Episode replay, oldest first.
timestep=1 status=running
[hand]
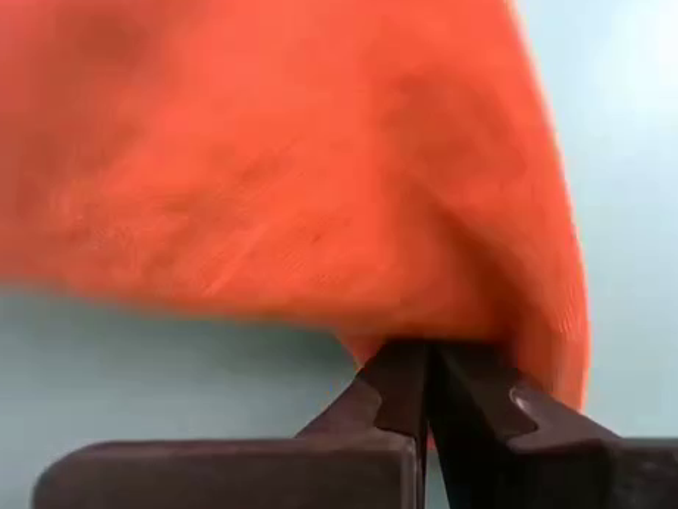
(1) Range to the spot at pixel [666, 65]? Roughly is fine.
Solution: Somewhere near 12 cm.
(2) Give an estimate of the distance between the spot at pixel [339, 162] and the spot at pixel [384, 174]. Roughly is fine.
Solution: Around 1 cm.
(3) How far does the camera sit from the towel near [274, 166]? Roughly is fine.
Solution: Maybe 11 cm.
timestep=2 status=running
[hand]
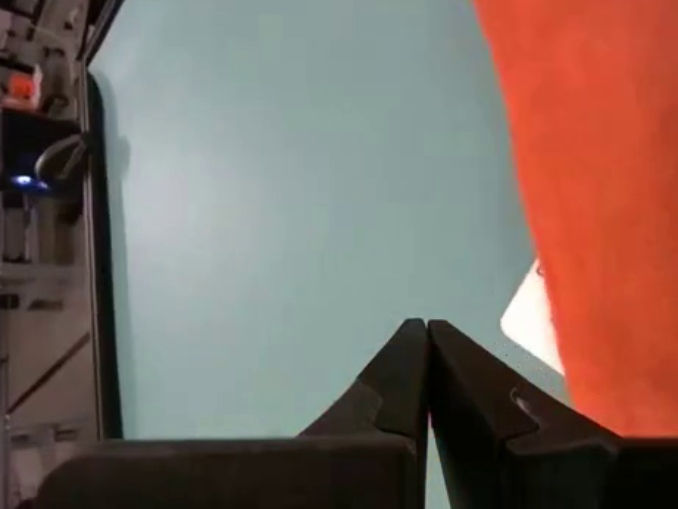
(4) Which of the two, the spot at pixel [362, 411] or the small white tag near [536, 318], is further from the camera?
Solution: Farther: the small white tag near [536, 318]
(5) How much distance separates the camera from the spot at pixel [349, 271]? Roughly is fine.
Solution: It's roughly 23 cm from the lens.
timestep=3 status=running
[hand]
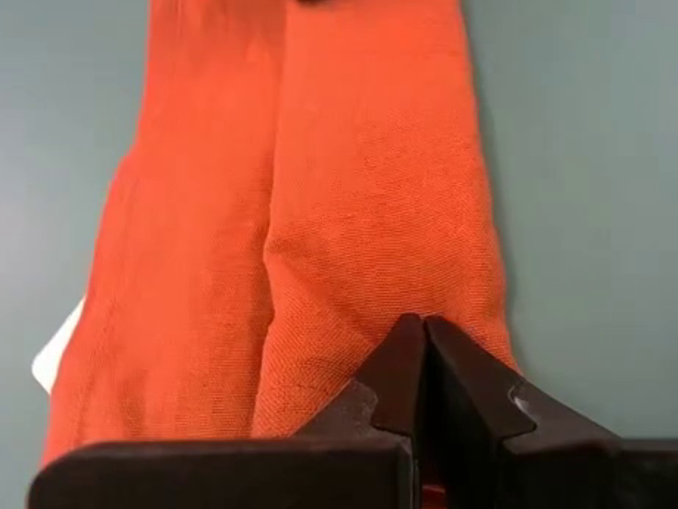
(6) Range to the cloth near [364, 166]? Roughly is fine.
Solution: 13 cm, roughly.
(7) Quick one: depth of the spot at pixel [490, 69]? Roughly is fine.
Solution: Close to 12 cm.
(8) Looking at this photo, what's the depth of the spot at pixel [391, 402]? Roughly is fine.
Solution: I'd estimate 7 cm.
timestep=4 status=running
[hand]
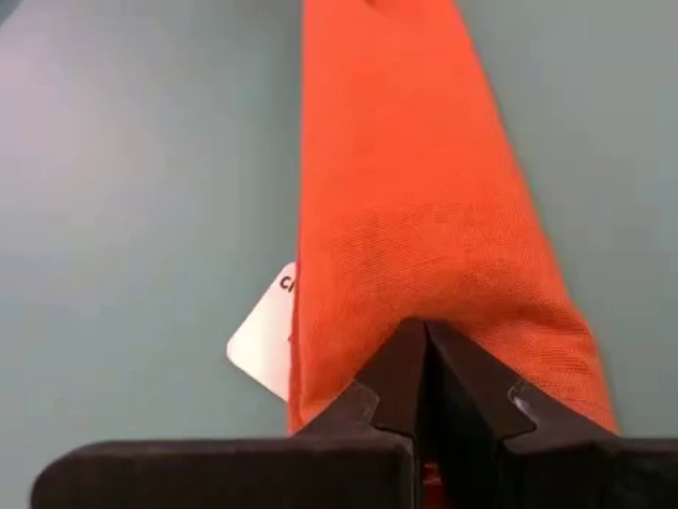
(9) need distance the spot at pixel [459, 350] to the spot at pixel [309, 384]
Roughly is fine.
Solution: Somewhere around 4 cm.
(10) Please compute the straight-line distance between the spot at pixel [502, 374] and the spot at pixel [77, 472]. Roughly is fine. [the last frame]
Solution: The distance is about 6 cm.
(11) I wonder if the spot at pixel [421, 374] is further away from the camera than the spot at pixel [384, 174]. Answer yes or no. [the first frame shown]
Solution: No.
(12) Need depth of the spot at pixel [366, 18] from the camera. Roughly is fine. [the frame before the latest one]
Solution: The depth is 14 cm.
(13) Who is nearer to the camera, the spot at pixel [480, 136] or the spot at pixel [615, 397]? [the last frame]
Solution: I'd say the spot at pixel [615, 397].
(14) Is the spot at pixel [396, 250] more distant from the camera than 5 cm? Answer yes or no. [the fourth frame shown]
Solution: Yes.
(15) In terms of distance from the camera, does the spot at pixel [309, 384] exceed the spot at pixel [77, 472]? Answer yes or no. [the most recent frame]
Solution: Yes.
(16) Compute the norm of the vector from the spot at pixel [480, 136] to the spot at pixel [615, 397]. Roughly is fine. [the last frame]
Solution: It's about 8 cm.
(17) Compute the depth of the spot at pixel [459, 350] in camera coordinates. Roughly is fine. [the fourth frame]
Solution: The camera is 9 cm from the spot at pixel [459, 350].
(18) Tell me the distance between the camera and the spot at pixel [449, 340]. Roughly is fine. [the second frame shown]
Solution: About 9 cm from the camera.
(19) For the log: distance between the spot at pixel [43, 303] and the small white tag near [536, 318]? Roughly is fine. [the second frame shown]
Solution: Approximately 345 cm.
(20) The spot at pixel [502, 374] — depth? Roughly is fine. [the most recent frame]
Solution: About 7 cm.
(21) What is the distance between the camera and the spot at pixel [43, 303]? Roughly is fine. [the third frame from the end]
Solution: Looks like 305 cm.
